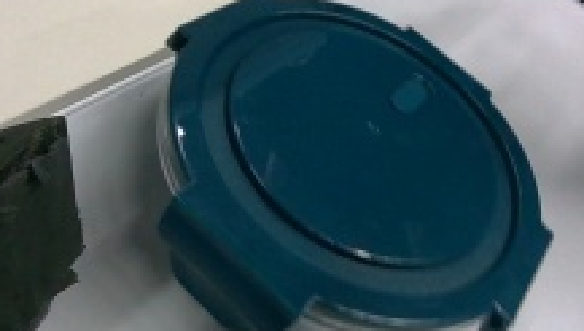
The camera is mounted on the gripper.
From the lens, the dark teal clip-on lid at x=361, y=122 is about 8.5 inches away.
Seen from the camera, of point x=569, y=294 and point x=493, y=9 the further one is point x=493, y=9.
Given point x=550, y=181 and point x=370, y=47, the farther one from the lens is point x=550, y=181.
